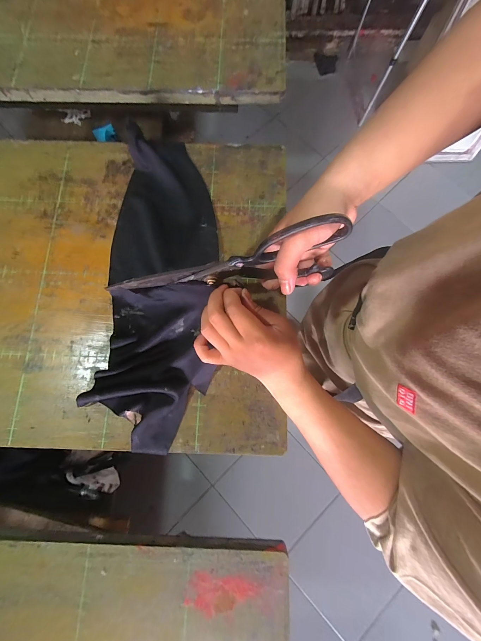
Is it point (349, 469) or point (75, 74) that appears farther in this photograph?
point (75, 74)

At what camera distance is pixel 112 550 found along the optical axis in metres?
0.255

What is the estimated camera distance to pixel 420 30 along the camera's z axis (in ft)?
4.805

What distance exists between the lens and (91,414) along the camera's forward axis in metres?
0.280

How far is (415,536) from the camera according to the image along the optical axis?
0.203 m

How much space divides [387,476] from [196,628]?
0.763 feet

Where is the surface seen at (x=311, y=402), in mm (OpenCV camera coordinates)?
(70, 80, 244)

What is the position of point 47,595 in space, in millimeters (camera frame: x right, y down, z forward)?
(-191, 273, 246)

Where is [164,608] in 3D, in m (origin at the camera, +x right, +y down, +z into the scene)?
(-0.074, 0.280, 0.241)

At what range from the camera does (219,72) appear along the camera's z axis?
36.5 centimetres

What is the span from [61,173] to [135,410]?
13.22 inches

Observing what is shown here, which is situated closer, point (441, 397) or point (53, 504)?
point (441, 397)

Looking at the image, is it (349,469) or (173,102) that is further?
(173,102)

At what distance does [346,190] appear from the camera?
0.203 m

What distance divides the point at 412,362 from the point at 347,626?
1.507 metres

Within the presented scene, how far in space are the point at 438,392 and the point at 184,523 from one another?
1.167 meters

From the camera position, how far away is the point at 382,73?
1.656 metres

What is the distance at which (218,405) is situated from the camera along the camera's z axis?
278 millimetres

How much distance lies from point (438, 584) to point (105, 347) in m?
0.367

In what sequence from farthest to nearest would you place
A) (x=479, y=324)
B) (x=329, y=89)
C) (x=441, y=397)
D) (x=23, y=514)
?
(x=329, y=89) → (x=23, y=514) → (x=441, y=397) → (x=479, y=324)

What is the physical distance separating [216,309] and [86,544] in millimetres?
279

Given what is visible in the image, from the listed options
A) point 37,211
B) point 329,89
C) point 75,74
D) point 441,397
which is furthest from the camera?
point 329,89

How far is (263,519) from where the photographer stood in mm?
1149
